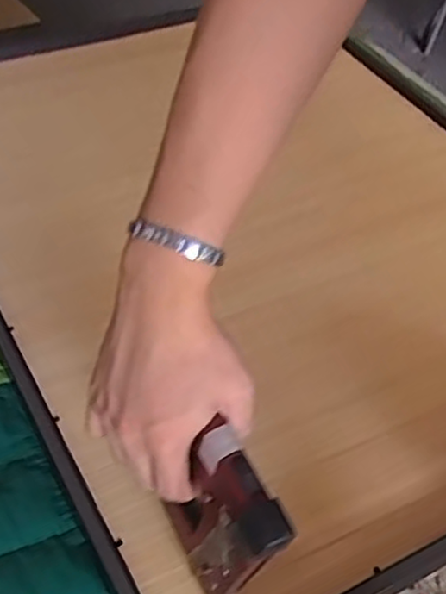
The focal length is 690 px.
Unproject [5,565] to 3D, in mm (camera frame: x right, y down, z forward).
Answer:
(-157, 194, 480)

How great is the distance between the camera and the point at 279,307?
66.7 centimetres

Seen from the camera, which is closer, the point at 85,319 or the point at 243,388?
the point at 243,388

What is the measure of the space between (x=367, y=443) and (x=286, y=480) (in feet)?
0.262

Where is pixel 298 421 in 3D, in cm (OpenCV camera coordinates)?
(6.5, 10.7, 57.4)

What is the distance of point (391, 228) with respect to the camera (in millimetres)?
770

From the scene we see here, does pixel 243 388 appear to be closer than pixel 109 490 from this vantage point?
Yes

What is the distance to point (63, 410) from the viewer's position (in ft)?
1.869

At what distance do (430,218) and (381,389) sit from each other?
266 millimetres

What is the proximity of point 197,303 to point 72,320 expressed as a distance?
29.3 cm

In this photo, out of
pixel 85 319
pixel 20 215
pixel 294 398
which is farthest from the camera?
pixel 20 215

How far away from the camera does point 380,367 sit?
0.627 meters

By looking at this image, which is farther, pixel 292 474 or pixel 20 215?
pixel 20 215

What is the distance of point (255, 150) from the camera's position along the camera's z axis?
38.4cm

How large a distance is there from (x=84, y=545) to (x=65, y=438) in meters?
0.091

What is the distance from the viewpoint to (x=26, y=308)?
66.1 centimetres

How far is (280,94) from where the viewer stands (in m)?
0.379

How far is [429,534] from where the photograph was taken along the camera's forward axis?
0.494 m

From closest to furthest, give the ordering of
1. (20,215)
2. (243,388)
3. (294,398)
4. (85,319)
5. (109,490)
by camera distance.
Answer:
1. (243,388)
2. (109,490)
3. (294,398)
4. (85,319)
5. (20,215)

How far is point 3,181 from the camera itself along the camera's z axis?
0.806 metres

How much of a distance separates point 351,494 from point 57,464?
23.4cm

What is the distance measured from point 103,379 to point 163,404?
4.8 cm

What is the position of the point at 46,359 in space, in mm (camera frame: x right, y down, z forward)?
(-157, 58, 615)
